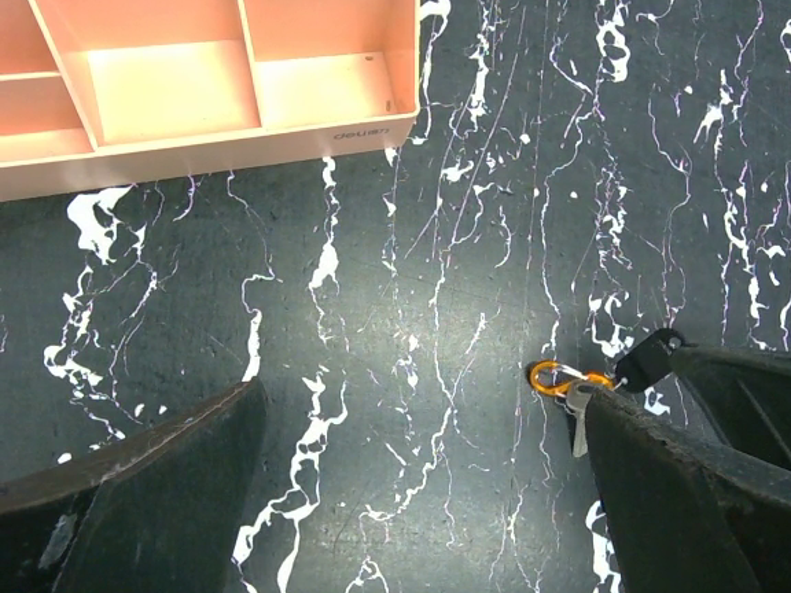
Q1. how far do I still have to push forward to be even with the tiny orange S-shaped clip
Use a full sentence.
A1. Only counting the approach direction, the tiny orange S-shaped clip is forward of the fingertip plane by 121 mm.

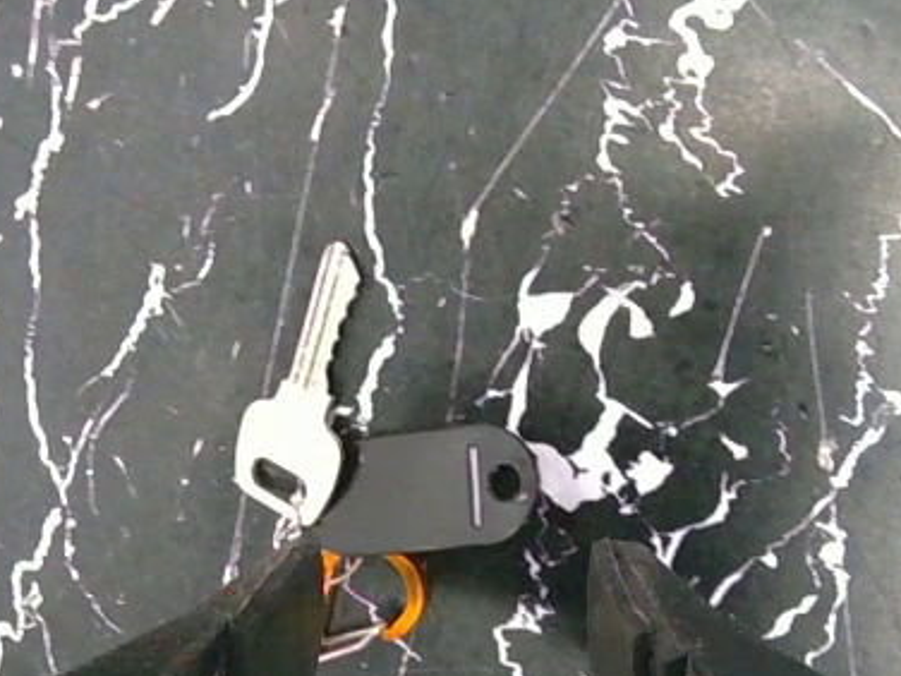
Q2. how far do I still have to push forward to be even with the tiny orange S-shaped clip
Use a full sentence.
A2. Only counting the approach direction, the tiny orange S-shaped clip is forward of the fingertip plane by 13 mm.

